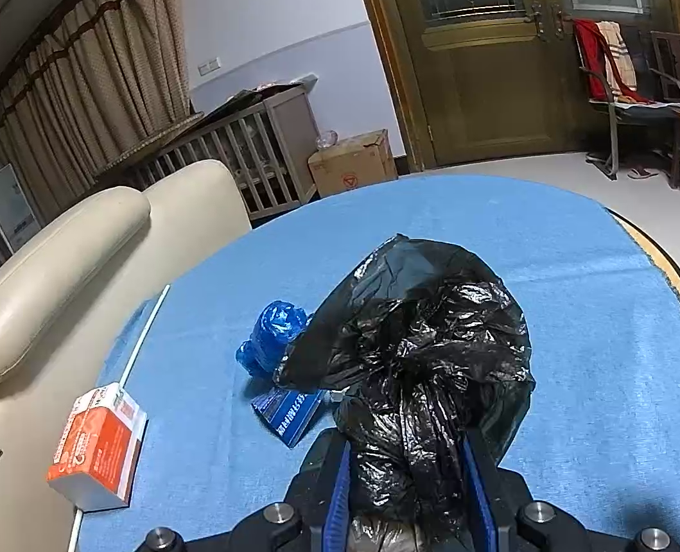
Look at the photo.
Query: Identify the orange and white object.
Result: A small box or carton
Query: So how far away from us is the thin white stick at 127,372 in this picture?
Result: The scene depth at the thin white stick at 127,372 is 0.6 metres.
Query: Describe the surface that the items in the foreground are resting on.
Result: They are on a table covered with a plain blue cloth.
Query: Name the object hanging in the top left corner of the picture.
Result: A brown curtain
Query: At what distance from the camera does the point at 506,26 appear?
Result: The z-distance from the camera to the point at 506,26 is 2.1 metres.
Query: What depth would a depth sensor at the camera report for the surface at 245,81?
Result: The z-distance from the camera to the surface at 245,81 is 2.6 metres.
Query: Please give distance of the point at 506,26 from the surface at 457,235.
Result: The Euclidean distance from the point at 506,26 to the surface at 457,235 measures 2.4 metres.
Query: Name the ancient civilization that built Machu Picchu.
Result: The Inca
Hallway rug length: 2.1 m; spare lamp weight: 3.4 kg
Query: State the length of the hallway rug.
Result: 2.1 m
